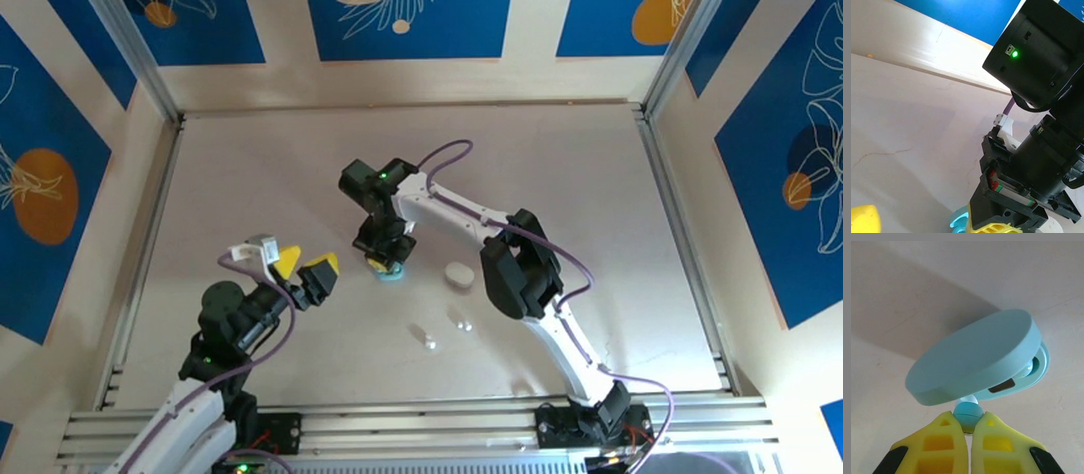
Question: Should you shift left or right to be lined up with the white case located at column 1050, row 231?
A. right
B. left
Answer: A. right

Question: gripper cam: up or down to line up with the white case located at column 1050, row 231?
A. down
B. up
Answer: A. down

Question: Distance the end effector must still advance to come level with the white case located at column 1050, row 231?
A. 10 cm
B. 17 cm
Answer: B. 17 cm

